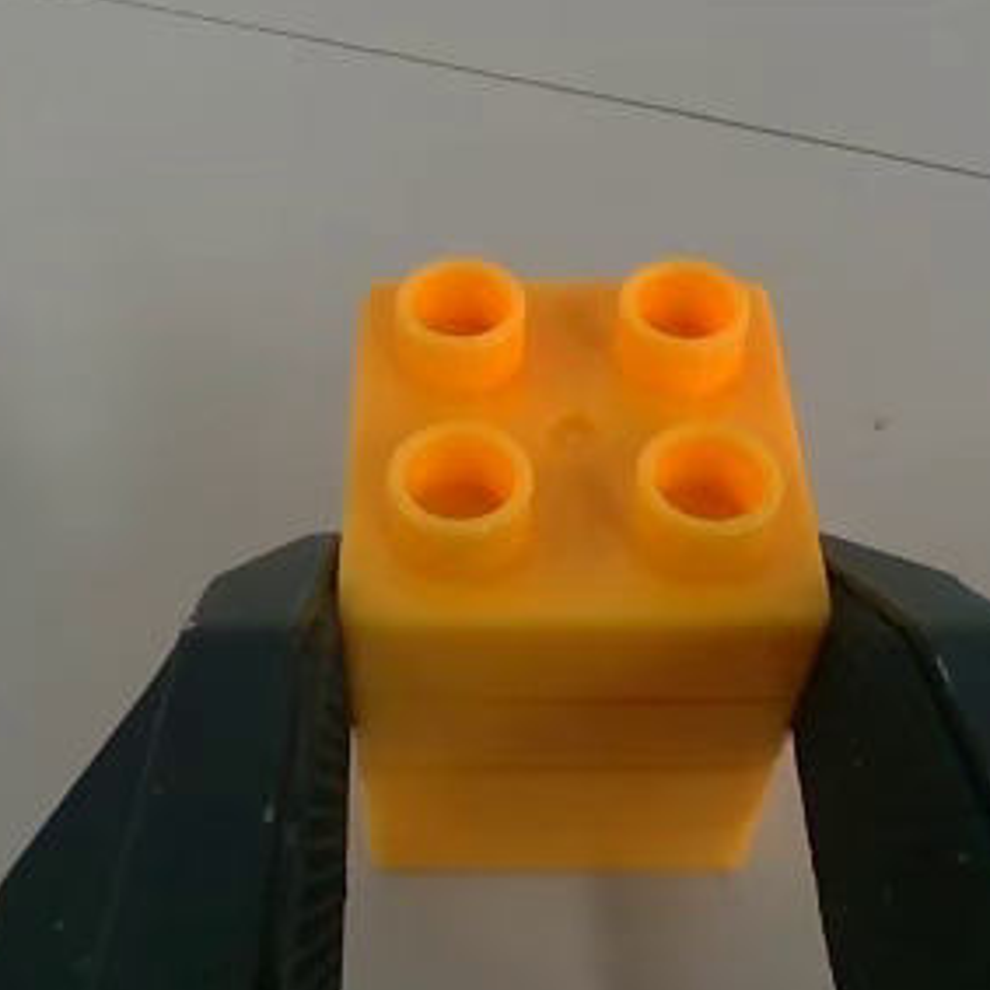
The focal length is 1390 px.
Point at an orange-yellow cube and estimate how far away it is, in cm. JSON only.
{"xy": [582, 561], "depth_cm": 8.7}
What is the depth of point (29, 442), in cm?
13.9
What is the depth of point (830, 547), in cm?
9.1
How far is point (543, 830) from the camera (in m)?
0.099
